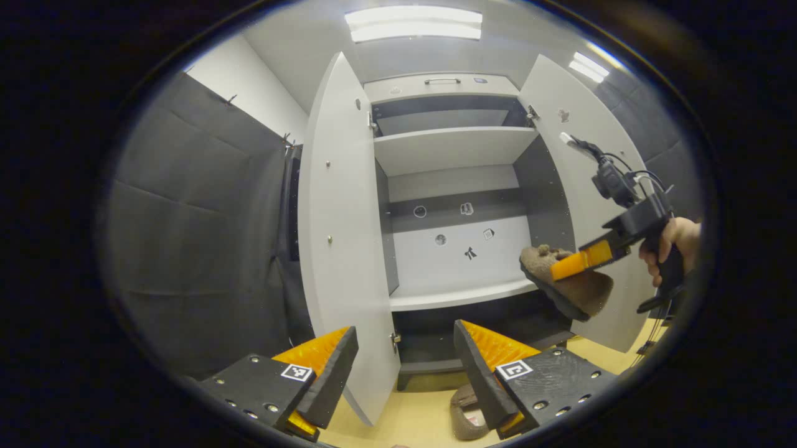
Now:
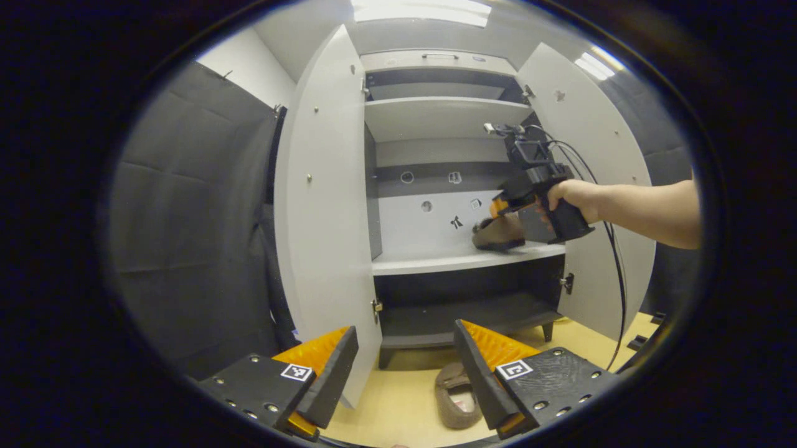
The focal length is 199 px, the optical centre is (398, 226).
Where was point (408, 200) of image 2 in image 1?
[422, 234]
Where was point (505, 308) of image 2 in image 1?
[520, 333]
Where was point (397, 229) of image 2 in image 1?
[413, 262]
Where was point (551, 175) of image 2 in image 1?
moved
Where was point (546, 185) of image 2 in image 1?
moved
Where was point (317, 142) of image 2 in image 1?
[333, 199]
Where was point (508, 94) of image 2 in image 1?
[512, 117]
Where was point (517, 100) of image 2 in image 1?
[521, 123]
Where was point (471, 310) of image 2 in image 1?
hidden
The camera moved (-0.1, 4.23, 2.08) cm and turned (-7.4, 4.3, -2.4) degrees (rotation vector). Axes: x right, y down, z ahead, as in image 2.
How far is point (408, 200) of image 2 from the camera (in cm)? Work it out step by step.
In image 1: (422, 234)
Lens distortion: small
With the camera's turn undone = (422, 234) rotated by (7.4, -4.3, 2.4) degrees = (407, 209)
Parallax in y = 209 − 200 = 9 px, too small to triangulate
Depth by eye ≈ 66.7 cm
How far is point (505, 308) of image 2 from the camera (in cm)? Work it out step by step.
In image 1: (520, 333)
Lens distortion: too large to triangulate
Depth by eye ≈ 47.7 cm
